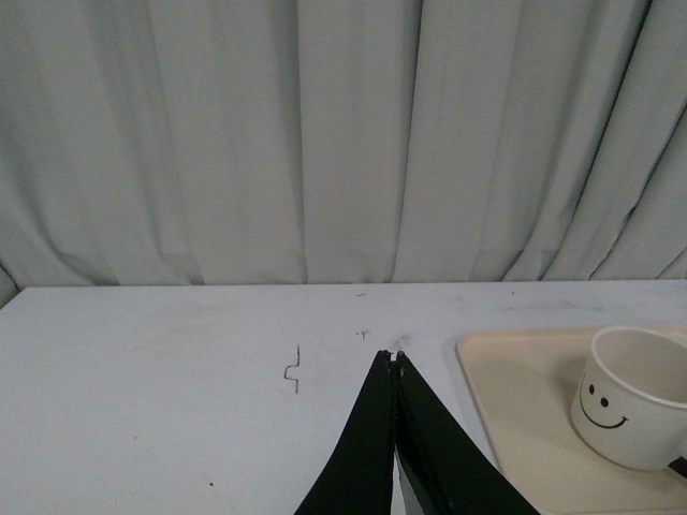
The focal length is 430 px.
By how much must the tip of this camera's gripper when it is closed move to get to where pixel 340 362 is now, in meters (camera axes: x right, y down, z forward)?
(-0.012, 0.088, 0.377)

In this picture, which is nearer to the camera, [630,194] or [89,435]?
[89,435]

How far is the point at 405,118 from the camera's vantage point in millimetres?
463

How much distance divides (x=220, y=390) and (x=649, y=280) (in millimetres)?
623

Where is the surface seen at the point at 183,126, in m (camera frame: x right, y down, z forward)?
(-0.170, -0.146, 0.453)

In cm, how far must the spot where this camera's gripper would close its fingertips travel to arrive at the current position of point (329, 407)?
34.5

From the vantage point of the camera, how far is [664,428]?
32.2cm

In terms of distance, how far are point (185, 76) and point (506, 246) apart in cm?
44.3

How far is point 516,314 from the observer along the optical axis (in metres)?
0.556

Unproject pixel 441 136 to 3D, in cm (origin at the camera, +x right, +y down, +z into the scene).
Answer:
(10.8, -13.9, 46.9)

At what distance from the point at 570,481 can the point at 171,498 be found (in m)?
0.327

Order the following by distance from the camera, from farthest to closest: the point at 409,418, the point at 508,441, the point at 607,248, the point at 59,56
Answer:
the point at 607,248 → the point at 59,56 → the point at 508,441 → the point at 409,418

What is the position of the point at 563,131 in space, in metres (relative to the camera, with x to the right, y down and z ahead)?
(0.251, -0.151, 0.485)

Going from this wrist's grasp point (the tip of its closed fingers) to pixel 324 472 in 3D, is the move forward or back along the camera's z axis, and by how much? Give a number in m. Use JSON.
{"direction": "back", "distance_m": 0.037}

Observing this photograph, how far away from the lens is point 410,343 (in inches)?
19.89

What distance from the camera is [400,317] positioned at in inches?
21.69

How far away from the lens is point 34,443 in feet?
1.266

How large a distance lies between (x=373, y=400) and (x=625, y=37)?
513 millimetres

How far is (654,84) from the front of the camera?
440 mm

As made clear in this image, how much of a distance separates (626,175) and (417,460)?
55.7 centimetres

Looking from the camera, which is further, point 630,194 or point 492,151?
point 630,194

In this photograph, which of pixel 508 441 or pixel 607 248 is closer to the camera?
pixel 508 441

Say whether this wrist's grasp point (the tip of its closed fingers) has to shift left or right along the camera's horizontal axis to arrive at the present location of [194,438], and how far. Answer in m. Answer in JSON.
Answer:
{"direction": "left", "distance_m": 0.145}

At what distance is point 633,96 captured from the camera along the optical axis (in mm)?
450

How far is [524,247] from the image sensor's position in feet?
1.927

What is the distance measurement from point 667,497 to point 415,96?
0.417 meters

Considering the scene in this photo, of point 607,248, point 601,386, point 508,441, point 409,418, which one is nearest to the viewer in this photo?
point 409,418
